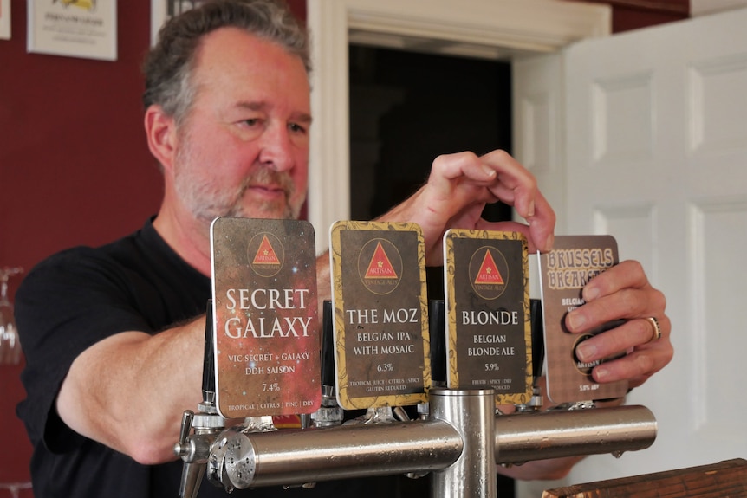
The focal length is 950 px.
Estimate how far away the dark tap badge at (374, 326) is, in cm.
64.0
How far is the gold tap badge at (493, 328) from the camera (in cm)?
68.7
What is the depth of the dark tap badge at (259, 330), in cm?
61.2
